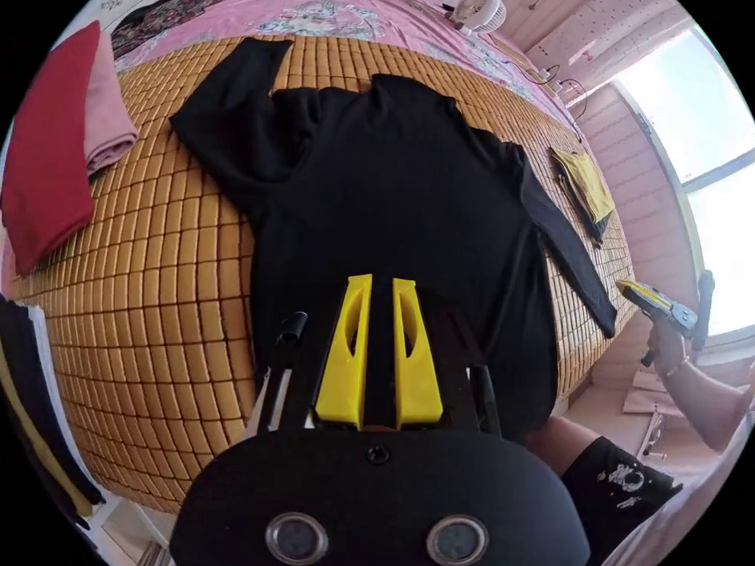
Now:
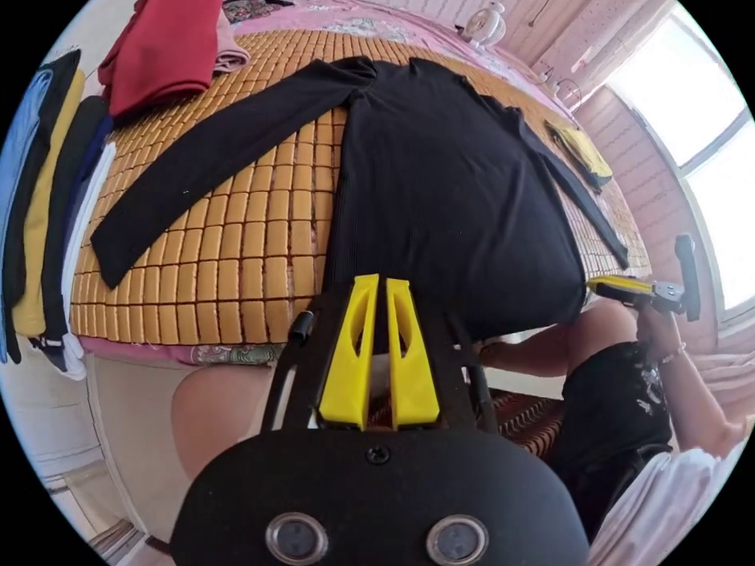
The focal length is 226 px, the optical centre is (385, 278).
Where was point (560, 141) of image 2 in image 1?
[565, 181]
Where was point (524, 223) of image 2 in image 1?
[497, 365]
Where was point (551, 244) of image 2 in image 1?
[524, 373]
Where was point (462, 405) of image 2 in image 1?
on the gripper
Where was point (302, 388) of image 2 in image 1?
on the gripper
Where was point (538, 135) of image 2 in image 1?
[540, 177]
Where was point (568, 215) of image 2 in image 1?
[556, 312]
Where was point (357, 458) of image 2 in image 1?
on the gripper
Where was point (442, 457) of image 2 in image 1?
on the gripper
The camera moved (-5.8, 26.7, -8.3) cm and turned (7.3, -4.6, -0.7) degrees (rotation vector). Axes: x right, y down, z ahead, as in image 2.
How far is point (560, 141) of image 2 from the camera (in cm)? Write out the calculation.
Match in image 1: (565, 181)
Lens distortion: too large to triangulate
Depth by eye ≈ 57.1 cm
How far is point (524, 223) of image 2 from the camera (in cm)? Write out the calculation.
Match in image 1: (497, 365)
Lens distortion: too large to triangulate
Depth by eye ≈ 35.2 cm
